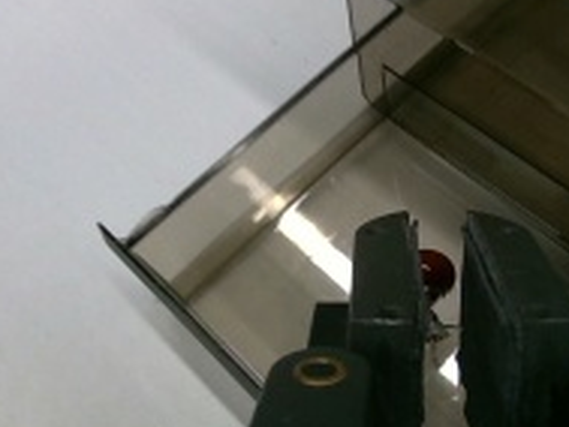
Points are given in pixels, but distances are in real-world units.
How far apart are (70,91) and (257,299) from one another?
86 millimetres

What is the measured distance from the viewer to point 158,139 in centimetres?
17.2

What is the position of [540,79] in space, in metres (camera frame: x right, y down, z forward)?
(0.043, -0.022, 0.105)

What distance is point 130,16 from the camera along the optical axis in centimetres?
19.9

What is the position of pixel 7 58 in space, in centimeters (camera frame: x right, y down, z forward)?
(-7.7, -4.4, 19.9)

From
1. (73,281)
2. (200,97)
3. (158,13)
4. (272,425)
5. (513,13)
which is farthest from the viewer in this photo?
(158,13)

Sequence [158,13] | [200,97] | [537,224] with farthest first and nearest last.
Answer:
[158,13]
[200,97]
[537,224]

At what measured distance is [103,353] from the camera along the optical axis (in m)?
0.144

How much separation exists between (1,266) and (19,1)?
9.2 centimetres

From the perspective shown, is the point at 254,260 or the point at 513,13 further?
the point at 254,260

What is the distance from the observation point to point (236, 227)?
140mm

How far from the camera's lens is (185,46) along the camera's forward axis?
0.617 feet

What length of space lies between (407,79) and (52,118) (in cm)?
9.7

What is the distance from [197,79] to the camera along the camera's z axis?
180mm

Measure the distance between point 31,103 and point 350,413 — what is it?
0.504ft

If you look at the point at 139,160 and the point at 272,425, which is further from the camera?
the point at 139,160

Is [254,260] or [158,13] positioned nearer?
[254,260]

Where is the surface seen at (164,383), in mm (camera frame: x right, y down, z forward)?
(-24, 35, 138)

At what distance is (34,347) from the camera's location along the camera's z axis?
0.149 meters

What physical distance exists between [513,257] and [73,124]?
0.132 meters

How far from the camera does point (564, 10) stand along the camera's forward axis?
0.091 m

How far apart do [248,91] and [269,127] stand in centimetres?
5.1

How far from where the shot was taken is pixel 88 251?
0.159 m
